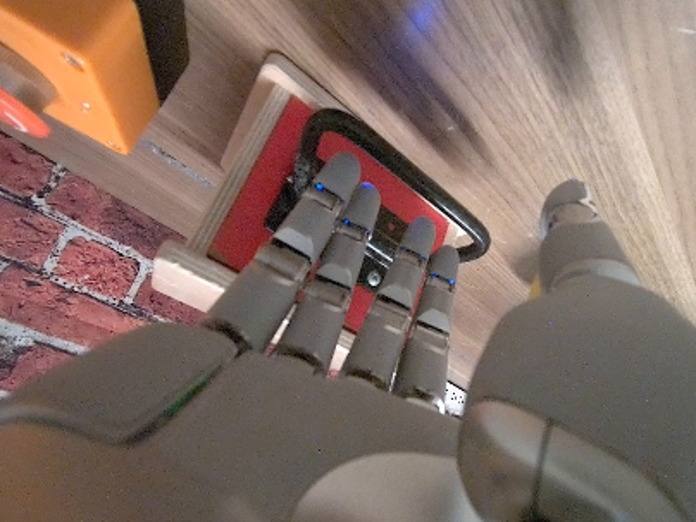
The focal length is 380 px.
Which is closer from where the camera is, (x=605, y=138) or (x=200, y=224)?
(x=605, y=138)

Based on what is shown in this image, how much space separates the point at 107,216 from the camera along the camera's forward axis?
599mm

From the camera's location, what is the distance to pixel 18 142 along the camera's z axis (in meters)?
0.552

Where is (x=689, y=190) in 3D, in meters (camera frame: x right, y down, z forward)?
(0.156, -0.030, 0.152)

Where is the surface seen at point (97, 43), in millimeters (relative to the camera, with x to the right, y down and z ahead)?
(-90, -73, 164)

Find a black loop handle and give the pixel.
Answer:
(422, 176)

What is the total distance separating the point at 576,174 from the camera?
17.6 centimetres

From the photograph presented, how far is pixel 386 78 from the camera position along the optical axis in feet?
0.604

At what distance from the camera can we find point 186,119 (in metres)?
0.307

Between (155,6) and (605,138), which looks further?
(155,6)

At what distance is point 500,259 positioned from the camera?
0.279 metres

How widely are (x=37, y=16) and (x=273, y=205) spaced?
3.83 inches

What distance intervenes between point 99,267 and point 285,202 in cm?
49.9

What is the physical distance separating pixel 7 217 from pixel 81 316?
0.133 metres

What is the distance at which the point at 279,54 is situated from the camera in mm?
204

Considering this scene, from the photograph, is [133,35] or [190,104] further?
[190,104]

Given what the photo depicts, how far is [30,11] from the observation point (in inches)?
6.25

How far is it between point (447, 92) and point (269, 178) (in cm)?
9.3
